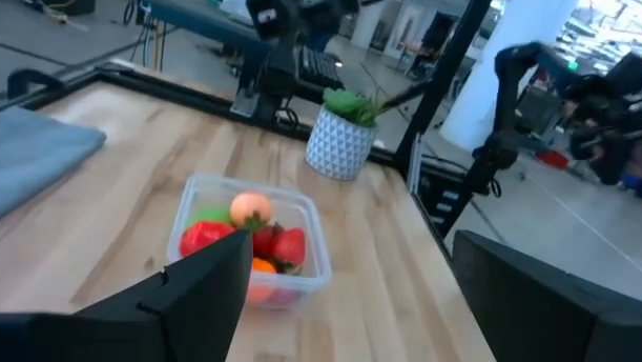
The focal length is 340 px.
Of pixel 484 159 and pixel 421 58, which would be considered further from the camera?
pixel 421 58

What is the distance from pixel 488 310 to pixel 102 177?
0.49 metres

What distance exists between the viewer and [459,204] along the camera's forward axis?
894 mm

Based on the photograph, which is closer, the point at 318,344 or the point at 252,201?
the point at 318,344

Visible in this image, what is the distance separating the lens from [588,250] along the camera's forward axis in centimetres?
278.7

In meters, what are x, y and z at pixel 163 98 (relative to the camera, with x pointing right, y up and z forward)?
(-0.330, 0.172, 0.714)

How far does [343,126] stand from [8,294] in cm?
51.7

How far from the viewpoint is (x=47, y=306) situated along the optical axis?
0.30 m

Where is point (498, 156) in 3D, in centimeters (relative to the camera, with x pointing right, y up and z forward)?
(43.7, 6.0, 83.1)

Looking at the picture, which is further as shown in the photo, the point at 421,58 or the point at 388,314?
the point at 421,58

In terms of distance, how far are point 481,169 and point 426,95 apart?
24.0cm

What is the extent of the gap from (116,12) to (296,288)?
4872mm

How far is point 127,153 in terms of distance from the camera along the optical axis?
506 millimetres

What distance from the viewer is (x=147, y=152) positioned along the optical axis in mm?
523

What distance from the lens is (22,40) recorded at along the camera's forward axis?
2730 mm

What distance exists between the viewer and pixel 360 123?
28.07 inches

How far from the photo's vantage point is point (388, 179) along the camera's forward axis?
2.312ft

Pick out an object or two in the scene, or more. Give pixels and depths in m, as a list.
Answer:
- tupperware [312, 275]: 0.375 m
